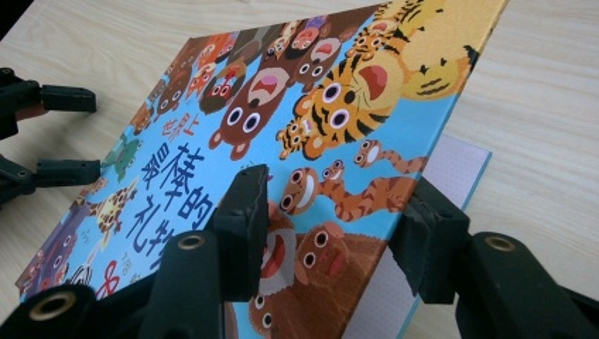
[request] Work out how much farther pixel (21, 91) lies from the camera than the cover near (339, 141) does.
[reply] Around 6.5 in.
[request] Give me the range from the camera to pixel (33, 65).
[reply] Around 14.4 in.
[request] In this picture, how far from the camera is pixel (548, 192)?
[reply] Around 6.9 in.
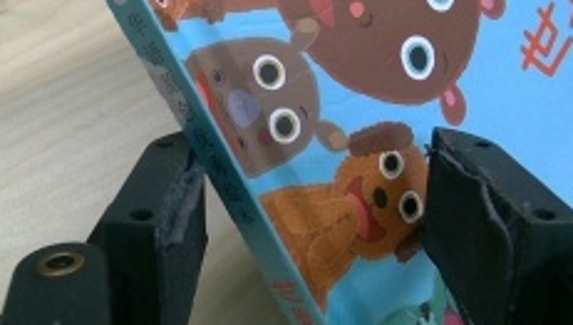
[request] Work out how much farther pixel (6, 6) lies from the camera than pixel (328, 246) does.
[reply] Around 5.2 in.
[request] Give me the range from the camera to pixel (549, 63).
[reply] Around 5.2 in.
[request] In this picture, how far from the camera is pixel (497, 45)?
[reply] Around 4.8 in.
